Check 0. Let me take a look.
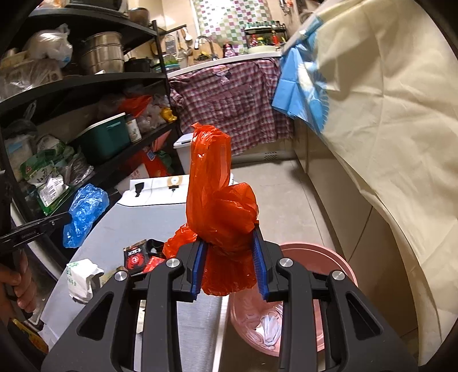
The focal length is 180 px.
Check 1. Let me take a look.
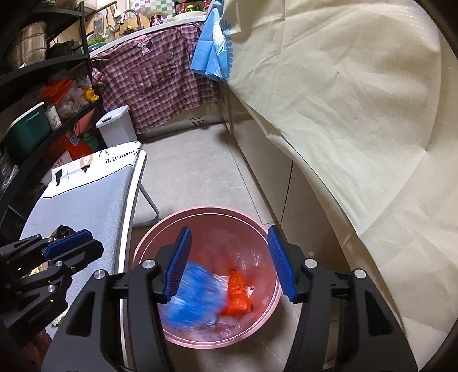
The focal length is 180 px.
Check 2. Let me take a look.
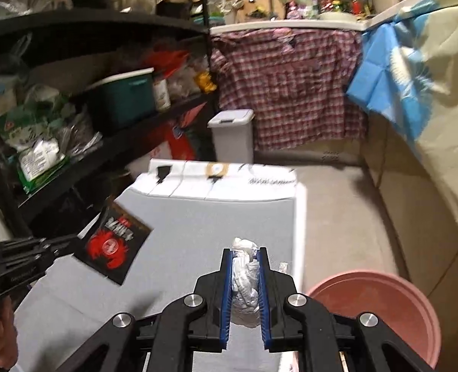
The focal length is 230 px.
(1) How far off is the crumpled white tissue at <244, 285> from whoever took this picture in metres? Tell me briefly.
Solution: Roughly 0.102 m.
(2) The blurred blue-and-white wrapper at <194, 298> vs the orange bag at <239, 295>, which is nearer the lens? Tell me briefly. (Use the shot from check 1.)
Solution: Looks like the blurred blue-and-white wrapper.
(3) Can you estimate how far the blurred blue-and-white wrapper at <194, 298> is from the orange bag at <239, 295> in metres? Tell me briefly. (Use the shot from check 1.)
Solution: It comes to 0.122 m.
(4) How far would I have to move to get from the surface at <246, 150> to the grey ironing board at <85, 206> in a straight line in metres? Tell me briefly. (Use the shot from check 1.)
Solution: That's roughly 0.590 m.
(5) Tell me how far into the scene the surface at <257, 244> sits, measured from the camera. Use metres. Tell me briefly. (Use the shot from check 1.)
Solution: About 0.310 m.
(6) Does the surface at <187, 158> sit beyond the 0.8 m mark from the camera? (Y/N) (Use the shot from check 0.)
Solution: Y
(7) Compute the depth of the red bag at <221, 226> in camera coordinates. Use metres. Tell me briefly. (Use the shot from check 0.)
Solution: I'd estimate 0.100 m.
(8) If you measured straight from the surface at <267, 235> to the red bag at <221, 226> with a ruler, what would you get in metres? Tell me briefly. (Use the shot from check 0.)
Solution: Just about 0.703 m.
